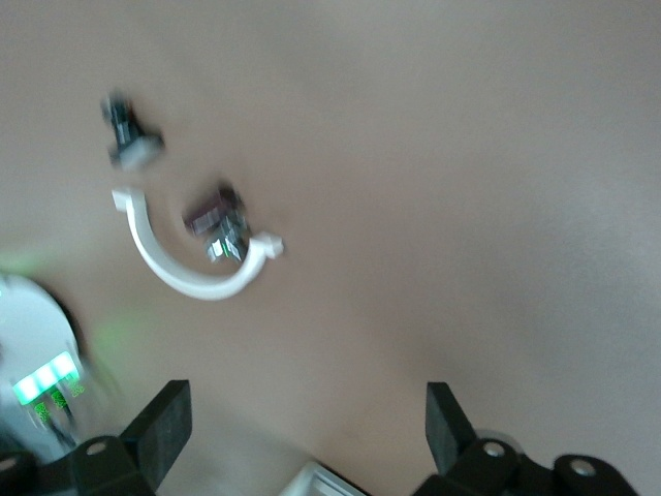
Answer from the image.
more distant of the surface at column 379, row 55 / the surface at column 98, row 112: the surface at column 98, row 112
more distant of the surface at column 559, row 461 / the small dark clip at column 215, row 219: the small dark clip at column 215, row 219
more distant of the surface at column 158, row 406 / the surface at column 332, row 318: the surface at column 332, row 318
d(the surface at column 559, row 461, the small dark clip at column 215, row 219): 37.2 centimetres
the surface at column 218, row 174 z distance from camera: 41.6 centimetres
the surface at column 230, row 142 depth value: 39.7 centimetres
